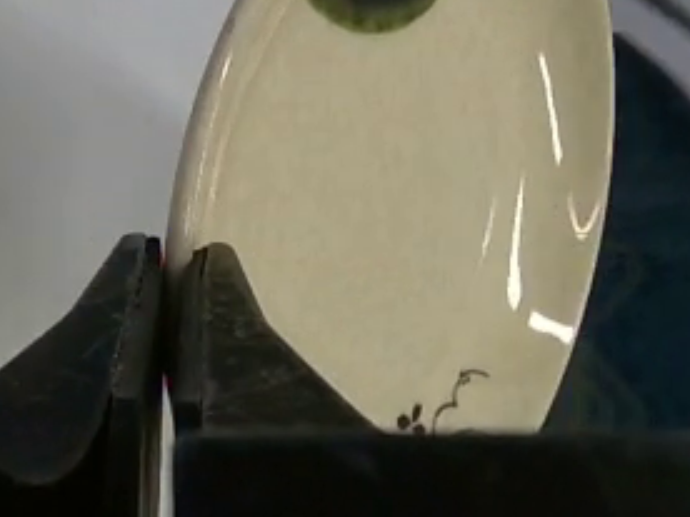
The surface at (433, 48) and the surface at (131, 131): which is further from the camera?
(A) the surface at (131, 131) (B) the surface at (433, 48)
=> (A)
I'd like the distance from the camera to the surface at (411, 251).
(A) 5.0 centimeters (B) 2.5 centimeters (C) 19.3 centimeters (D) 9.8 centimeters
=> (C)
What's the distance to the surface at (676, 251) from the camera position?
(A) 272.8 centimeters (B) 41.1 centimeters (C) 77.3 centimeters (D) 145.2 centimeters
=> (B)
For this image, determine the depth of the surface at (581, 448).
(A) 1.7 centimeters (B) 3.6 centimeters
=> (B)
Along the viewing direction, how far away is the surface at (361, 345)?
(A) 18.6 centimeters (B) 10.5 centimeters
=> (A)
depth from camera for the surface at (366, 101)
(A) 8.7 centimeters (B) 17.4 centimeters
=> (B)
